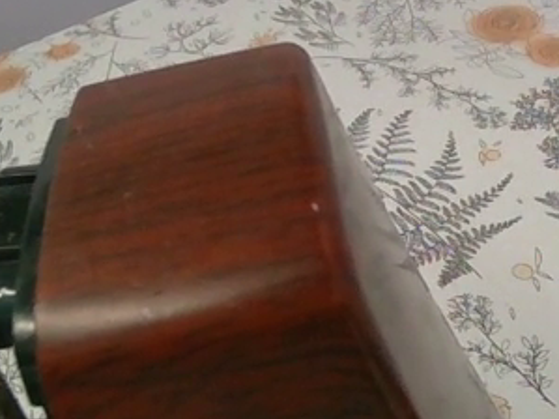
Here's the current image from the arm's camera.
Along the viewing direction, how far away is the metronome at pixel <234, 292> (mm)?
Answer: That's 63mm.
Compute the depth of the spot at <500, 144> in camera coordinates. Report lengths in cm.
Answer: Depth: 36.6cm.
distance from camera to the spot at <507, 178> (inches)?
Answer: I'd say 13.7in.
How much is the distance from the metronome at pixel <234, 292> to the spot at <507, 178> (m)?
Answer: approx 0.304m
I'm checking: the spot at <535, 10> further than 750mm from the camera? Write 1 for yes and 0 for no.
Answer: 0
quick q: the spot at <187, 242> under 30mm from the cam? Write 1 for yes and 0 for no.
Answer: 0
